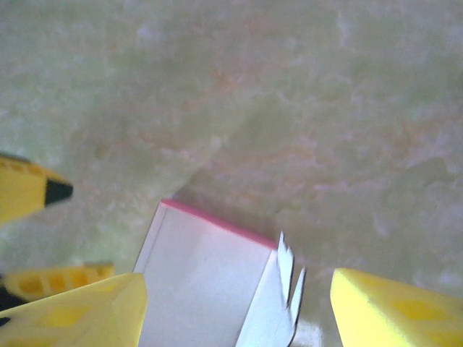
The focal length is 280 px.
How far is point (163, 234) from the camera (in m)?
0.322
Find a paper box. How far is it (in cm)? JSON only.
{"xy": [218, 278], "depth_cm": 31.0}
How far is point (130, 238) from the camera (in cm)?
32.7
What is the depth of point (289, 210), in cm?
30.4
